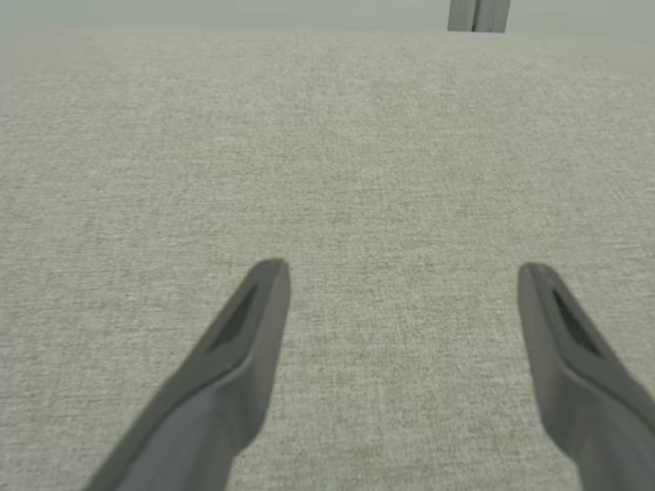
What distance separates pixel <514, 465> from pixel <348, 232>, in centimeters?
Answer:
10.5
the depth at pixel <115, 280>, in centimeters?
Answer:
20.8
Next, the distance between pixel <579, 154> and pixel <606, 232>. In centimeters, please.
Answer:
5.6
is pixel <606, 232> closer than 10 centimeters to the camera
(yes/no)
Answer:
no
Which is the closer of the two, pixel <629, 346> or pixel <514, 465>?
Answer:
pixel <514, 465>
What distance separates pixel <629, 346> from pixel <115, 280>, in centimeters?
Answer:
18.0
